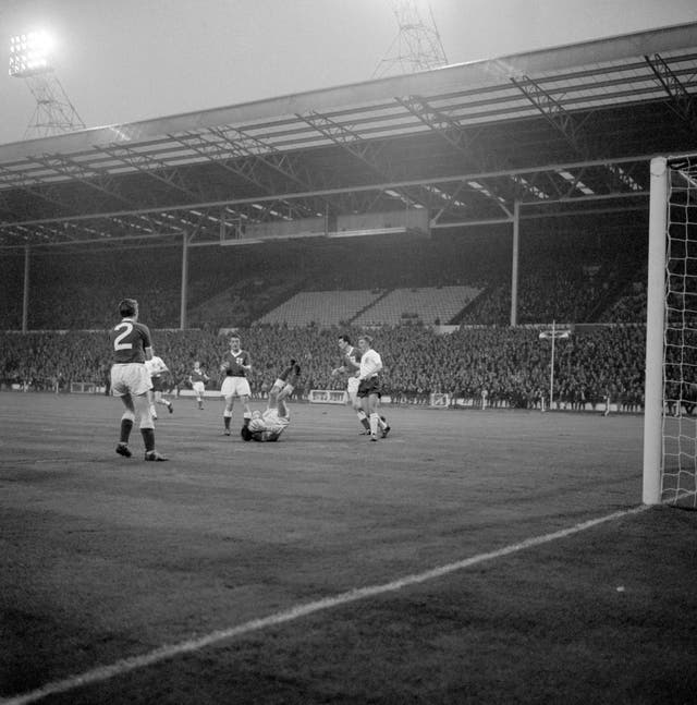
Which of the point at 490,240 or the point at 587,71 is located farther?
the point at 490,240

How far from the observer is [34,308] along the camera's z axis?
60.2m

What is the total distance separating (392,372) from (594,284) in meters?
12.9

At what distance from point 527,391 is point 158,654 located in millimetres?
31655

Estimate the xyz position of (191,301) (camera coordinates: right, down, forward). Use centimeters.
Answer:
(-1075, -350, 5541)

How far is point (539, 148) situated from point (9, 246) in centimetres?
3712

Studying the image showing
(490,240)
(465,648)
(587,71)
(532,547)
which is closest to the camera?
(465,648)

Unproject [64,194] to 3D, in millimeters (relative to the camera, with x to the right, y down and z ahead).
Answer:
(-16226, -9032, 46375)

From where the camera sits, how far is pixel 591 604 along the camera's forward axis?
4.02 metres

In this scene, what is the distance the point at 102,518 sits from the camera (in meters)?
6.19

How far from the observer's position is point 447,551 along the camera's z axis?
16.9 feet

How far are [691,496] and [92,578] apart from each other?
19.8 ft

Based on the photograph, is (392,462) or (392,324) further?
(392,324)

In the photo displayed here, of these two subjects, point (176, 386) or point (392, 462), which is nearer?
point (392, 462)

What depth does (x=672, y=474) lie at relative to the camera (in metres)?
9.55

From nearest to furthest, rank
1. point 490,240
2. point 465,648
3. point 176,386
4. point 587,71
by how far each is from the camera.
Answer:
point 465,648
point 587,71
point 176,386
point 490,240

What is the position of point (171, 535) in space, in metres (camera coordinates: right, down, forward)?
(-1.22, 1.26, 5.57)

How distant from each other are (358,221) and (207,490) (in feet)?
113

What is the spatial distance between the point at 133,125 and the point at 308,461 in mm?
28088

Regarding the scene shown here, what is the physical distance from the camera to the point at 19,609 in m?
3.80

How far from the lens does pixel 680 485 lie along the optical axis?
8.78 meters

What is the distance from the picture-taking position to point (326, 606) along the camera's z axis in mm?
3887

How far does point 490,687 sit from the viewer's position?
2961mm
